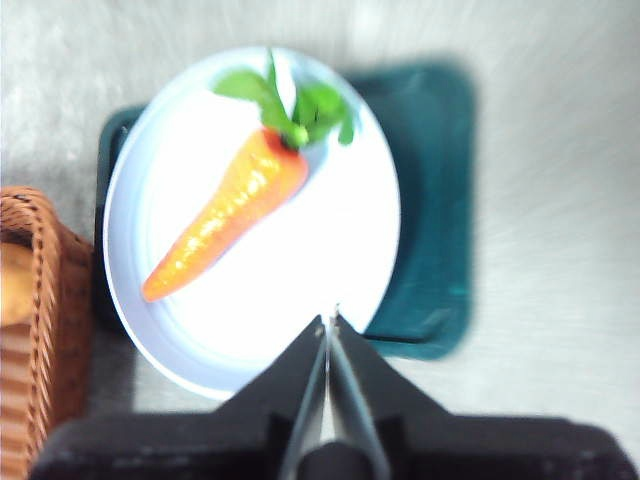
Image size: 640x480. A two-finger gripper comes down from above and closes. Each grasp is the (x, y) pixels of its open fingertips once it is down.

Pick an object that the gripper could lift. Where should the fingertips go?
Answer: [[216, 152], [271, 261]]

